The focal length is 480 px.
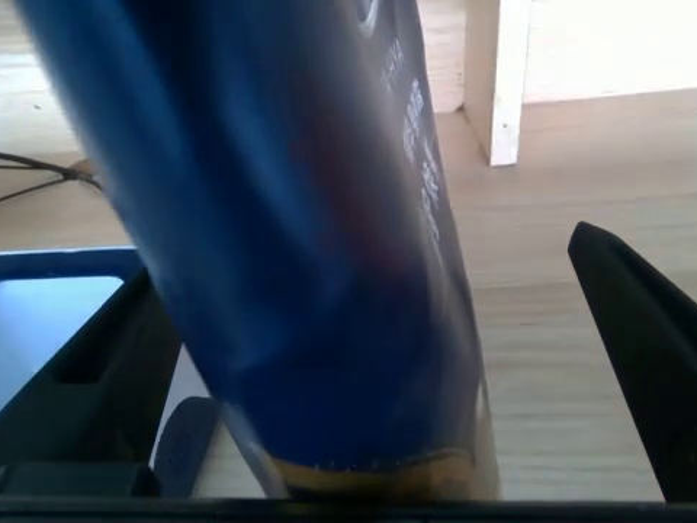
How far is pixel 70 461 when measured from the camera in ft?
0.217

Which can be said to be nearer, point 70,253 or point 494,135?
point 70,253

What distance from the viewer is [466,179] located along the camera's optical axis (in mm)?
295

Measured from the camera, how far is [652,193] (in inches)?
9.99

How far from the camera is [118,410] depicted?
0.079 metres

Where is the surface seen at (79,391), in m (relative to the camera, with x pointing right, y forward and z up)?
(-0.042, 0.075, -0.020)

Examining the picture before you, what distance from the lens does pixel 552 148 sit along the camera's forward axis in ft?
0.994

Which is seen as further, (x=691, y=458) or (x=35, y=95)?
(x=35, y=95)

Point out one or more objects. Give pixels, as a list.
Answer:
- tube [299,218]

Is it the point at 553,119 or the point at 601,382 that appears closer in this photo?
the point at 601,382

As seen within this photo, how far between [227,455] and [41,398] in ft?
0.393

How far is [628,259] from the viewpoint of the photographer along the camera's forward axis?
101 millimetres

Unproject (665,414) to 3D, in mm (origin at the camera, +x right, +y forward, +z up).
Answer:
(57, 86, -28)

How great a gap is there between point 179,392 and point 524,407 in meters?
0.122

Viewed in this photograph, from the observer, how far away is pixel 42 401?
0.073 metres

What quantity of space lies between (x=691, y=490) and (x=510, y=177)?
229mm

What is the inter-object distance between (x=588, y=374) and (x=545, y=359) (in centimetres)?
1.6

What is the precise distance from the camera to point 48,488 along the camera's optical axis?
6.1 centimetres
